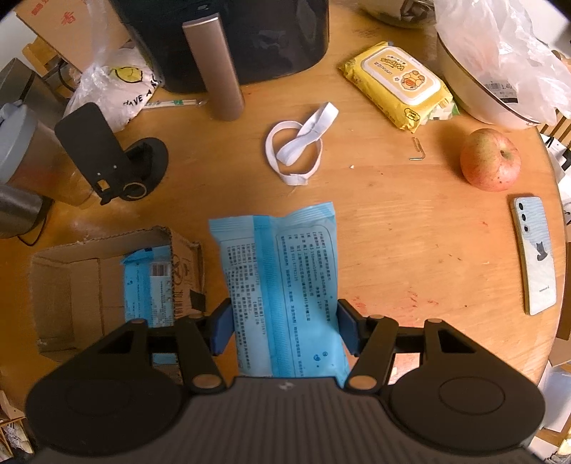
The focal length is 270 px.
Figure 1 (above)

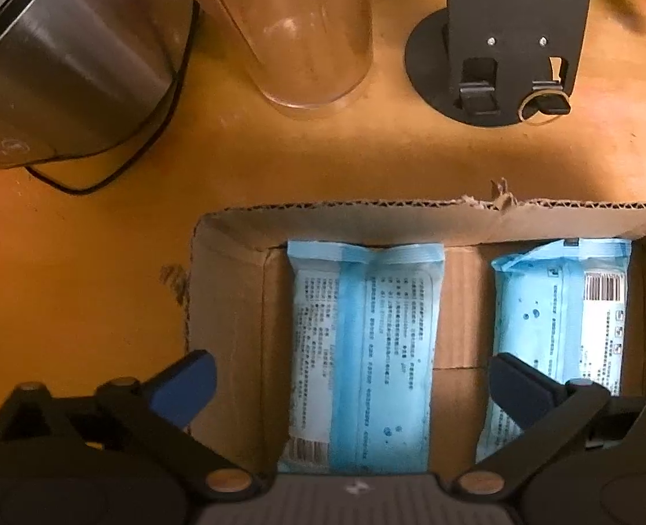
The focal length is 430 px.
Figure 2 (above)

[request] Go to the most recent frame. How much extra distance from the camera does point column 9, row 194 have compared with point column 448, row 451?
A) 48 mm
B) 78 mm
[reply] B
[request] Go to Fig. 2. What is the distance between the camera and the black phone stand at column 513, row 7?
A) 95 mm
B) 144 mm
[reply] B
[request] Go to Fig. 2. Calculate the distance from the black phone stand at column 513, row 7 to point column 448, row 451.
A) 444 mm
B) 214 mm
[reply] B
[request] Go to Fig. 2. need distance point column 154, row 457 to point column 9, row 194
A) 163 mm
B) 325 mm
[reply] B
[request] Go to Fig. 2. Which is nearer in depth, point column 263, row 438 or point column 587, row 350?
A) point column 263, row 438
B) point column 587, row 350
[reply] B
